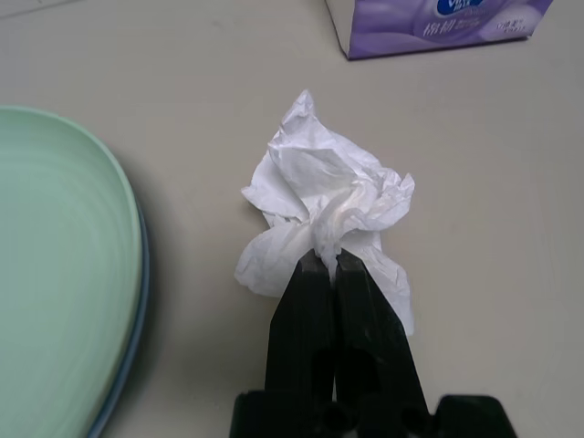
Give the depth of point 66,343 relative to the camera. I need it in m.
0.133 m

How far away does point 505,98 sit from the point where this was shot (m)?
0.203 m

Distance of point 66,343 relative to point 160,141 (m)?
0.110 m

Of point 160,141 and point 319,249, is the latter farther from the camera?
nope

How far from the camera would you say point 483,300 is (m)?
0.146 m

